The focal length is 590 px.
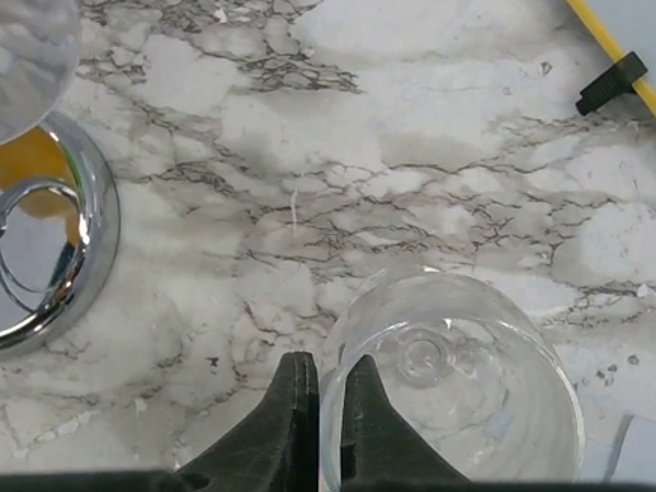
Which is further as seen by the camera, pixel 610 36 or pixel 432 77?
pixel 432 77

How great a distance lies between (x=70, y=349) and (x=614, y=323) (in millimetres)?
296

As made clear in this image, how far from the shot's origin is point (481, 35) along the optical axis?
0.34 m

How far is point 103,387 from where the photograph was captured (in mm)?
323

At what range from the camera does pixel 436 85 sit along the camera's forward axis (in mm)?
333

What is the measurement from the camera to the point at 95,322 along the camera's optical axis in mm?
329

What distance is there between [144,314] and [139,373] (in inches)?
1.26

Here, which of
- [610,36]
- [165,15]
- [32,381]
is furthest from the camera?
[165,15]

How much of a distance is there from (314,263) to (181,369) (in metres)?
0.09

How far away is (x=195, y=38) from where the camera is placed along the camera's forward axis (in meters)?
0.35

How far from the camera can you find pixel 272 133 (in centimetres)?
33.6

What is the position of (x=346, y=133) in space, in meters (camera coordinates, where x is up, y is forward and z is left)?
(0.062, 0.333, -0.010)

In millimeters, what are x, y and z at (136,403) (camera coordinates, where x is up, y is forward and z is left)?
(-86, 320, 104)

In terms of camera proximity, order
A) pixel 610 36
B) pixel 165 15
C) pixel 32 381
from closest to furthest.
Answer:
pixel 610 36 → pixel 32 381 → pixel 165 15

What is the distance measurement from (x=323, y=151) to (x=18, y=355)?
20.2cm

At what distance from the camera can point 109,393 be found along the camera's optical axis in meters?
0.32

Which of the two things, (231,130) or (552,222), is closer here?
(552,222)

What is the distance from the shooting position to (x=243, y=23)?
0.35 m

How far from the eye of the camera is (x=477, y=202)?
12.63 inches

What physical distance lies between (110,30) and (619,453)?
1.197 feet

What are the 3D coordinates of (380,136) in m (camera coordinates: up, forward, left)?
(0.060, 0.331, -0.029)

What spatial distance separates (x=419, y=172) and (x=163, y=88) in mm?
152
